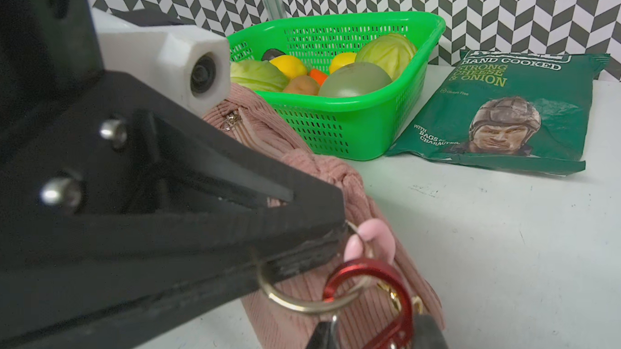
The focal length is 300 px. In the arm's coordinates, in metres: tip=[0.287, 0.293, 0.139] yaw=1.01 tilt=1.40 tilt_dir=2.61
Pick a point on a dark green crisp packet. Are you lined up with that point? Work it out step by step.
Dark green crisp packet: at (506, 115)
Where the gripper would land, going straight down: (363, 330)
Gap right in the picture ≈ 0.148 m
Gap up in the picture ≈ 0.240 m
Picture right, in the arm's axes = (cos(yaw), sin(yaw)) = (cos(1.01), sin(1.01)) = (0.532, 0.847)
Picture up, in the arm's axes = (-sin(yaw), cos(yaw)) = (-0.847, 0.532)
Move = gap right × picture right + gap up × picture up = 0.148 × (0.532, 0.847) + 0.240 × (-0.847, 0.532) = (-0.125, 0.253) m
Goal = tip + move = (0.287, 0.293) + (-0.125, 0.253) = (0.162, 0.546) m
Distance to move = √((-0.125)² + 0.253²) = 0.282 m
Lined up (within 0.02 m)? 0.282 ≥ 0.02, so no
